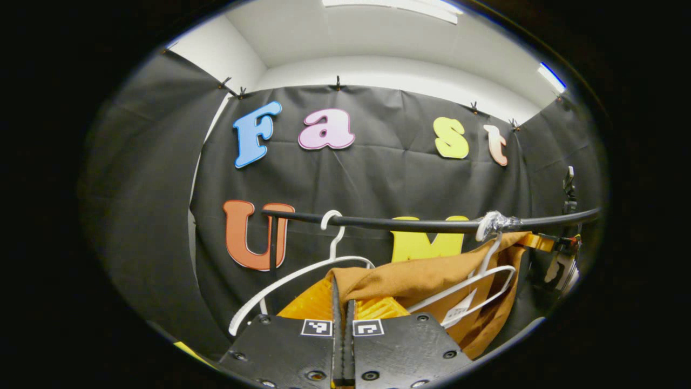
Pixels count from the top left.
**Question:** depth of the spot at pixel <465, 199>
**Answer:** 548 mm.

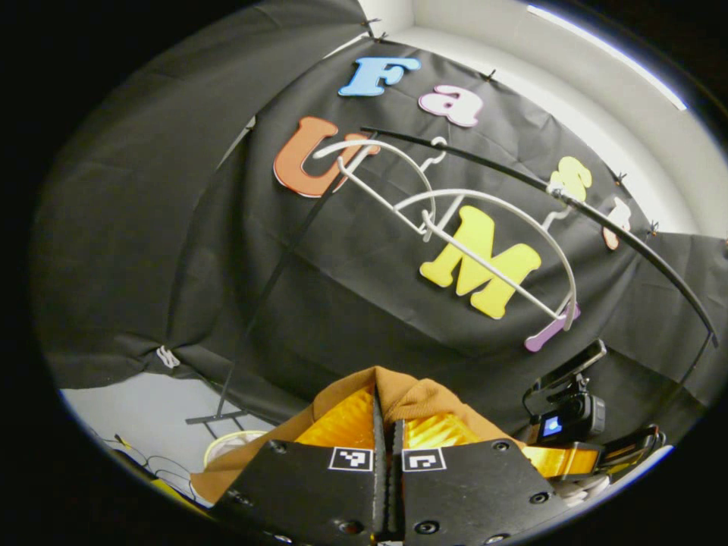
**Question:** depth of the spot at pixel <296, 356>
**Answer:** 821 mm.

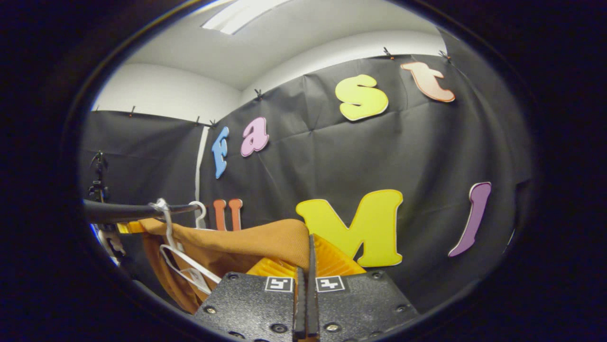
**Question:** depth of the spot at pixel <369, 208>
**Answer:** 406 mm.

